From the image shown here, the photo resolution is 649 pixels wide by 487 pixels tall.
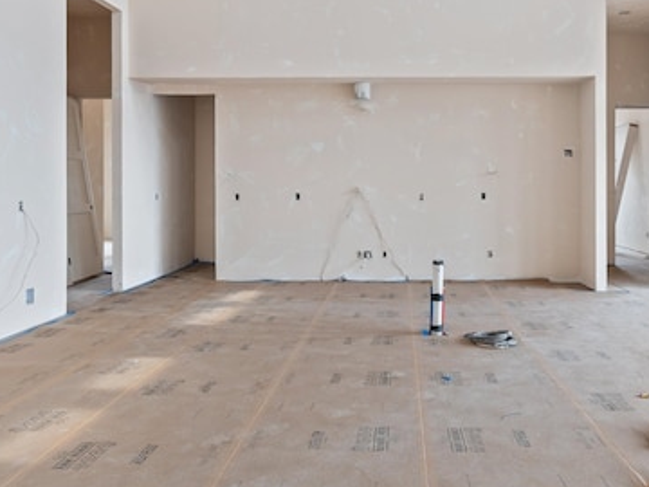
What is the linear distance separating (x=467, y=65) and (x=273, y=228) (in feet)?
10.4

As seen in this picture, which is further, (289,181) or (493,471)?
(289,181)

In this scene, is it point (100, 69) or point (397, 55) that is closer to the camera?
point (397, 55)

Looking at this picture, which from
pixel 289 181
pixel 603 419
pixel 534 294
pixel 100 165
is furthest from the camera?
pixel 100 165

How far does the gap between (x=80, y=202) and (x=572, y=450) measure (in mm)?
7328

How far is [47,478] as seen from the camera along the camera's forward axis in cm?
288

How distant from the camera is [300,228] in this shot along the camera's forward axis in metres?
8.13

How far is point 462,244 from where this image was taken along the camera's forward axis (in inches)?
310

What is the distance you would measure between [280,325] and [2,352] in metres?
2.09

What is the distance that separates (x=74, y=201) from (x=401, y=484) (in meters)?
6.97

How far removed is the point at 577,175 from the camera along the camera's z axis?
761 centimetres

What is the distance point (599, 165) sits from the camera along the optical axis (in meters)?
6.91

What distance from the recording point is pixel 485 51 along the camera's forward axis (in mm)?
6938

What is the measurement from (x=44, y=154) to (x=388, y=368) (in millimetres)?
3718

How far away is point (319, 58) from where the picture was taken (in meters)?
7.22

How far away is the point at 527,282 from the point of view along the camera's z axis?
7.64 metres

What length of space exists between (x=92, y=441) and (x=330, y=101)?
217 inches

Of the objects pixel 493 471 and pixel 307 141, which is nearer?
pixel 493 471

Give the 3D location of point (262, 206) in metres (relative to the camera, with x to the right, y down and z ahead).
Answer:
(-0.77, -0.49, 8.15)

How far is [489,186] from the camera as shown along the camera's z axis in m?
7.77

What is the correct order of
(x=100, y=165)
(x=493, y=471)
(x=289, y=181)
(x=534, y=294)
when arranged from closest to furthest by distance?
1. (x=493, y=471)
2. (x=534, y=294)
3. (x=289, y=181)
4. (x=100, y=165)

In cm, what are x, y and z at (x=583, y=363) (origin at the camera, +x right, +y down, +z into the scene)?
(180, 83, 427)

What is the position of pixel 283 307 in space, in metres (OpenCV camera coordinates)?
(-0.39, 0.63, 6.51)
